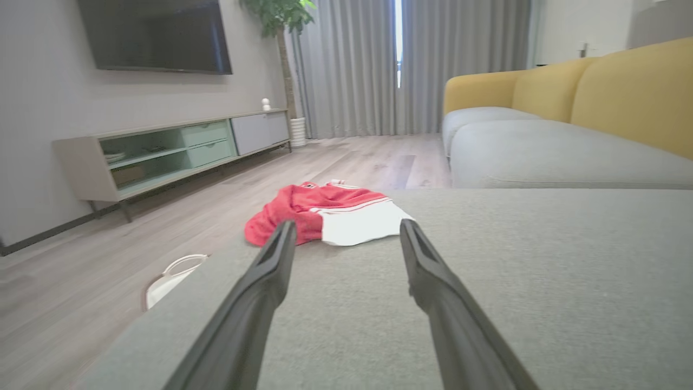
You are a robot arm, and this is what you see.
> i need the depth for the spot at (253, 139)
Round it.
Approximately 244 centimeters.
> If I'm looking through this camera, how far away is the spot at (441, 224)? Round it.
Approximately 36 centimeters.
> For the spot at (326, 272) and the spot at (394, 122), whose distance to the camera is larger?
The spot at (394, 122).
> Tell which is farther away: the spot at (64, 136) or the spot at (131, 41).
The spot at (131, 41).
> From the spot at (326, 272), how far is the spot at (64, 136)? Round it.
Approximately 200 centimeters.
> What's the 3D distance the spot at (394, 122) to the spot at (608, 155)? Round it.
Approximately 318 centimeters.
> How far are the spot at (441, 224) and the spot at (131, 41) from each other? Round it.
Approximately 228 centimeters.
